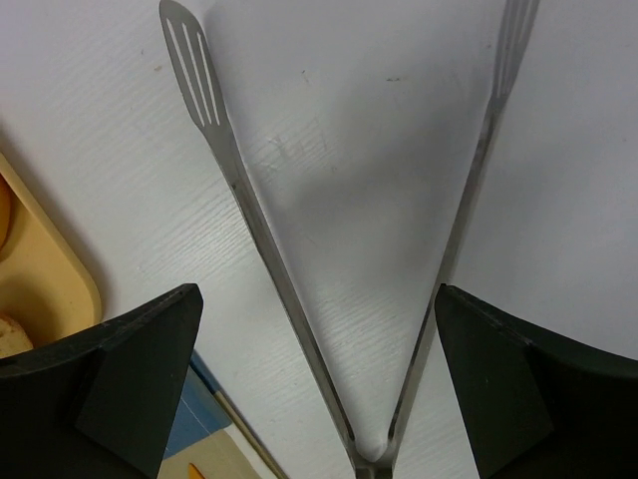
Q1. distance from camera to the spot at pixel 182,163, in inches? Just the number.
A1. 8.2

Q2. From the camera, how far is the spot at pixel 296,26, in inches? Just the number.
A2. 7.5

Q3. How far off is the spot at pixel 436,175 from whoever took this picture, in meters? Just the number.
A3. 0.199

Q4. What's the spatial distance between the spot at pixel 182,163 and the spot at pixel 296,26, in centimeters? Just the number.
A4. 9.0

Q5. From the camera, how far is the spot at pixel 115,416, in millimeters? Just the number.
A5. 90

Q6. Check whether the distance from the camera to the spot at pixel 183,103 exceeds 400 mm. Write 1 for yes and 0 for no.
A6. 0

